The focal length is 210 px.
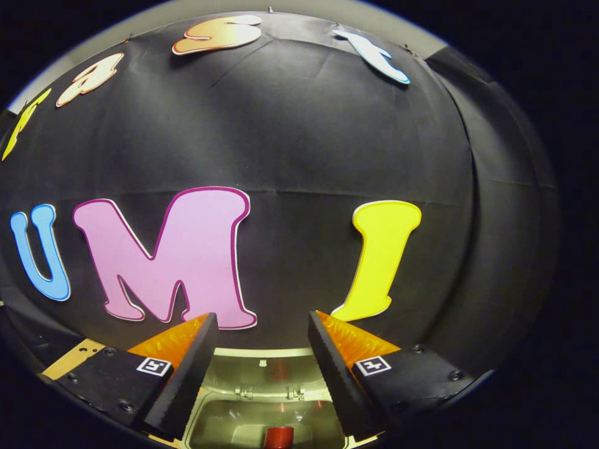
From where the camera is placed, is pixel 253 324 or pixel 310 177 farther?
pixel 253 324

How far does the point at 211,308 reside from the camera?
302 mm

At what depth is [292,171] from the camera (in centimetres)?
28.6

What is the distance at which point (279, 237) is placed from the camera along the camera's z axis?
30.2 cm

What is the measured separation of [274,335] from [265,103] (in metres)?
0.48

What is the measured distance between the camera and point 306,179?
29.4cm

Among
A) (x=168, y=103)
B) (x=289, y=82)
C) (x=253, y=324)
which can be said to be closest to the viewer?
(x=168, y=103)

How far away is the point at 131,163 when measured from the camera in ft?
0.71

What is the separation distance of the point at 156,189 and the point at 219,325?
30.0 centimetres

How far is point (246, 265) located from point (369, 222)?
219 mm

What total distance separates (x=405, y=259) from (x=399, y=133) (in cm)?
28.9

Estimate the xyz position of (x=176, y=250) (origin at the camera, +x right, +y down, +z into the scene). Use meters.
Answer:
(-0.187, 0.045, 0.263)

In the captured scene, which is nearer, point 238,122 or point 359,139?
point 238,122

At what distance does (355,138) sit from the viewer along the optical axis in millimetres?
301

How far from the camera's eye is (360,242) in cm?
34.1

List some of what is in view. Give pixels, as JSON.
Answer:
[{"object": "red pop can", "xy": [277, 438]}]

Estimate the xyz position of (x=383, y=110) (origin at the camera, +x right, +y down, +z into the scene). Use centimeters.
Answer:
(17.7, -25.0, 30.7)

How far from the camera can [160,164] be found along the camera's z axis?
0.23 m
